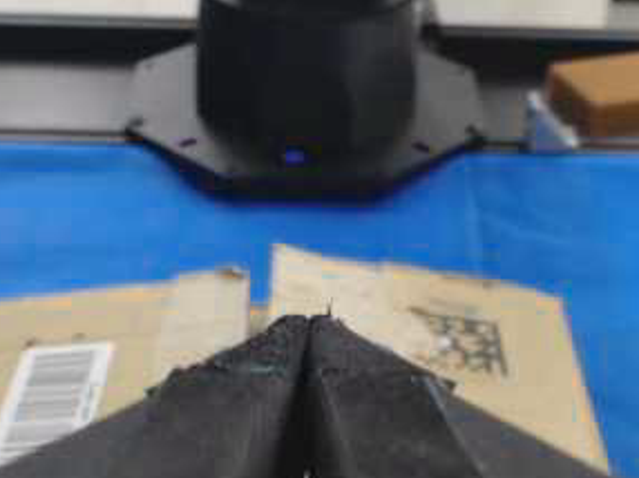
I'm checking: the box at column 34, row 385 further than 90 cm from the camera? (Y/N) N
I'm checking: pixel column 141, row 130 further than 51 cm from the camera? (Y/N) Y
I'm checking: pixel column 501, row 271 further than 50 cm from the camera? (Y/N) Y
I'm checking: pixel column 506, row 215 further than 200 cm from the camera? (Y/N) N
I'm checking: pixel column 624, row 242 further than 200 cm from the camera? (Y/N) N
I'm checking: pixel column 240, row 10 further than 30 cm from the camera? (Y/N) Y
